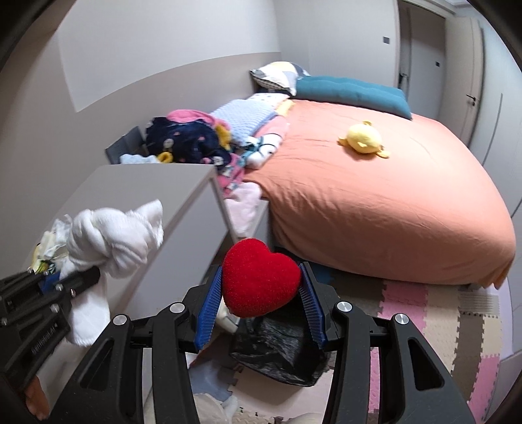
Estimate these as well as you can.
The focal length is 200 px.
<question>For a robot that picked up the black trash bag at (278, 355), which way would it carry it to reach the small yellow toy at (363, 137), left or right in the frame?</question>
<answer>Right</answer>
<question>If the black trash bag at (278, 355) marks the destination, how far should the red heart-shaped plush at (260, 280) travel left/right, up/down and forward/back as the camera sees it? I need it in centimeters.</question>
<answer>6.3 centimeters to the right, then 46.6 centimeters down, then 50.5 centimeters forward</answer>
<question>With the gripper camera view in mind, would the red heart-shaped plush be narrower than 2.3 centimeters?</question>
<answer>No</answer>
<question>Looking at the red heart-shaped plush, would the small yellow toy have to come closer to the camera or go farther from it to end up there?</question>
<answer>Closer</answer>
